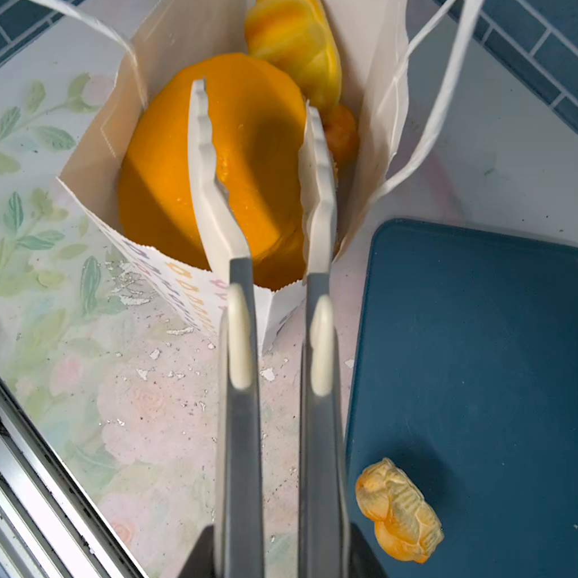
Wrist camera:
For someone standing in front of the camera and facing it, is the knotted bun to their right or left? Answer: Left
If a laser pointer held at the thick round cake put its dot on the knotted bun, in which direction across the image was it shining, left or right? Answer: Right
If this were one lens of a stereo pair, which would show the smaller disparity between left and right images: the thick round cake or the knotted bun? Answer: The knotted bun
